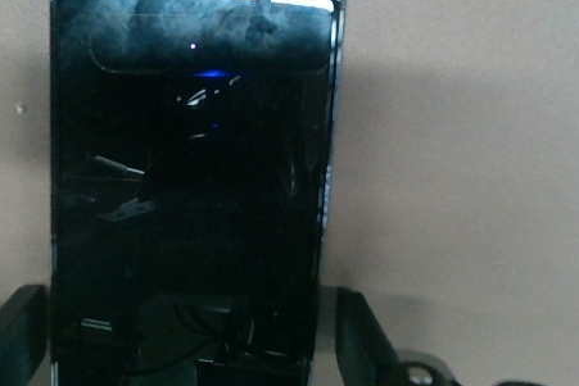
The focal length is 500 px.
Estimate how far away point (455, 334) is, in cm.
14.4
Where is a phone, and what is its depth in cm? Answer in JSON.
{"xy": [194, 82], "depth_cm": 11.9}
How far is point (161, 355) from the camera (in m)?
0.132
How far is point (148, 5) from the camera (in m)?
0.116
